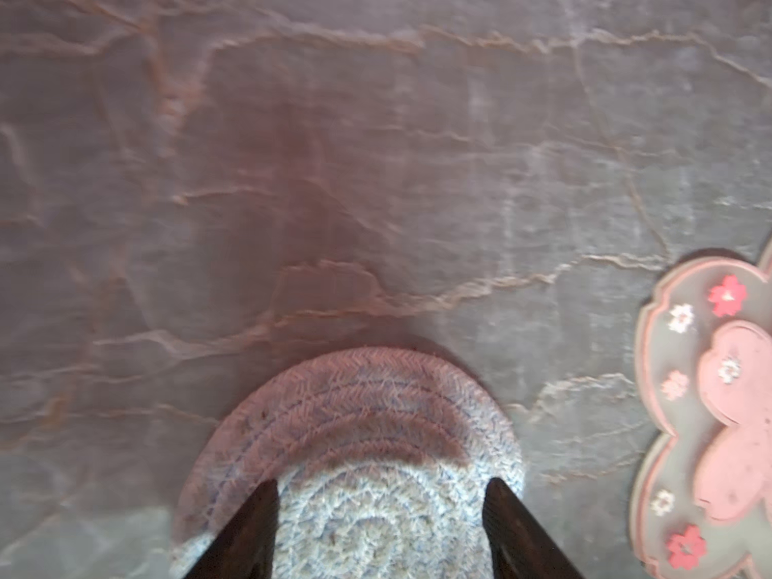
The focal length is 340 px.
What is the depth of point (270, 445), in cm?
9.4
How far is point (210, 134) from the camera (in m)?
0.092
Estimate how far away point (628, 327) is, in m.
0.121
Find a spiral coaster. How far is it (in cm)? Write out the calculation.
Pixel: (380, 438)
Endpoints: (189, 477), (523, 480)
Apparent size = √((523 - 189)² + (480 - 477)²) = 334 px
Real size ≈ 10.1 cm
Depth = focal length × real size / apparent size = 340 × 10.1 / 334 = 10.3 cm
